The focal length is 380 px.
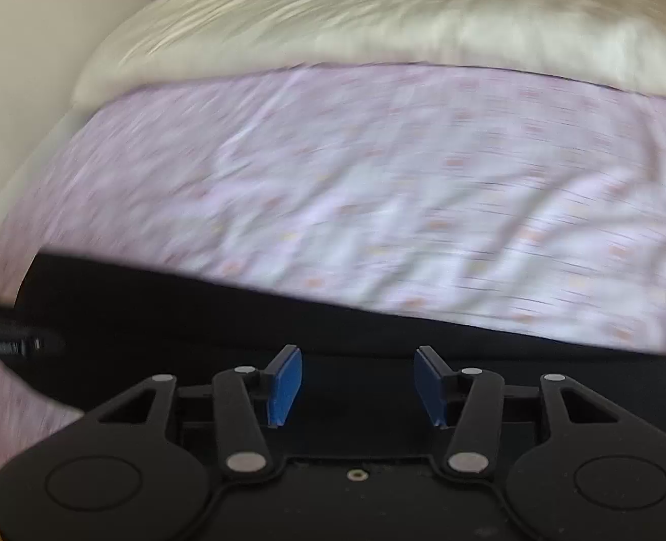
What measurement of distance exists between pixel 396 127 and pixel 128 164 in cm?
41.7

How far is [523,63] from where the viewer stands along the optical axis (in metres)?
0.384

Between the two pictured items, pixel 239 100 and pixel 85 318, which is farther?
pixel 239 100

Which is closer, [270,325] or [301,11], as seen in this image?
[270,325]

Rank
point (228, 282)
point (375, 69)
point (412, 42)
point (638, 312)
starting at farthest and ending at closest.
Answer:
point (375, 69) → point (412, 42) → point (228, 282) → point (638, 312)

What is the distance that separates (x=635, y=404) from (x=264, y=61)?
0.610 m

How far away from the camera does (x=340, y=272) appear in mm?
323

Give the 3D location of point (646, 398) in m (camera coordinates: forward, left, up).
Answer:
(0.194, -0.227, -0.096)

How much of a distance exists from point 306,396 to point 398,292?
0.358ft

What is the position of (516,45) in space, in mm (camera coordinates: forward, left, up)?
(373, -225, 283)

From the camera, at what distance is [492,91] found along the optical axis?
419mm

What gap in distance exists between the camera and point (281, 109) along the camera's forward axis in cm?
49.0

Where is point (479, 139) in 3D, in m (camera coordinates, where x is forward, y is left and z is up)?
(0.375, -0.159, 0.144)

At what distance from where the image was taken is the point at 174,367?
301 mm

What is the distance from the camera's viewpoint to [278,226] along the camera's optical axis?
0.366 meters

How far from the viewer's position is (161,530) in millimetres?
40

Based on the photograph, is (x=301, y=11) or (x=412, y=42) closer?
(x=412, y=42)

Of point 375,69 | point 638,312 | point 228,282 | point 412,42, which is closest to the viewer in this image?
point 638,312

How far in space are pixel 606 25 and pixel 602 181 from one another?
253 mm

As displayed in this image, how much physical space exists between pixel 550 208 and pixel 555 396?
0.288 m

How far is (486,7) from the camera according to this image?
0.380 metres

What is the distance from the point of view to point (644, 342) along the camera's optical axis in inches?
8.52

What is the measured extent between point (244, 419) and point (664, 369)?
0.302 m
